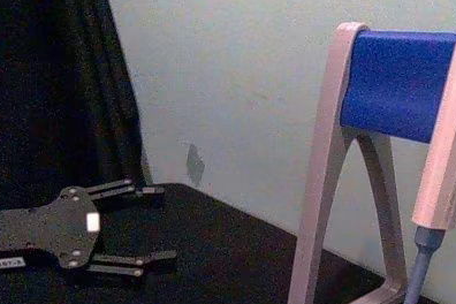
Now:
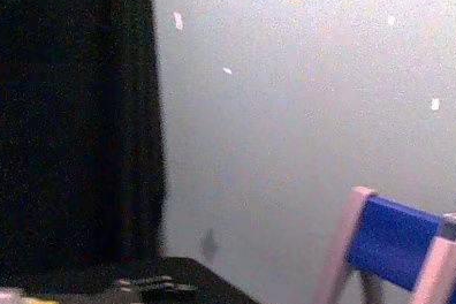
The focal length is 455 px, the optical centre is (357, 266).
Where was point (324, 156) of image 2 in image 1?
[302, 19]
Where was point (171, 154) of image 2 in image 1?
[134, 65]
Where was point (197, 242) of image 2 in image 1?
[181, 163]
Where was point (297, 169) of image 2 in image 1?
[274, 45]
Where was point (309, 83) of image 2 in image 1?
out of view
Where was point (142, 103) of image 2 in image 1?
[88, 5]
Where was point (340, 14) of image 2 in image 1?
out of view
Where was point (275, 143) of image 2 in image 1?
[243, 18]
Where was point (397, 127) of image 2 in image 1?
out of view
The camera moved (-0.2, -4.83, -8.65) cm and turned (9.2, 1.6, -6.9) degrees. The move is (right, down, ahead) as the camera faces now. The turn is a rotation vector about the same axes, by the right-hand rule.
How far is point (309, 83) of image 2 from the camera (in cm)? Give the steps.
In image 1: out of view, so can't triangulate
Depth ≈ 63.5 cm
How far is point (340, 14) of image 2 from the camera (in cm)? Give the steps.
In image 1: out of view, so can't triangulate
Depth ≈ 57.3 cm
